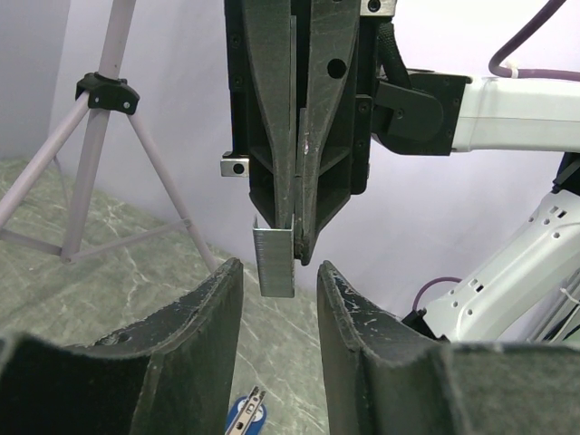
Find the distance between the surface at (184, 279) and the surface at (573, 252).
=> 49.3 centimetres
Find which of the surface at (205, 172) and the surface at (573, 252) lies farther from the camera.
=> the surface at (205, 172)
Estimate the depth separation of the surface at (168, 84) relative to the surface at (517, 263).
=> 32.2 centimetres
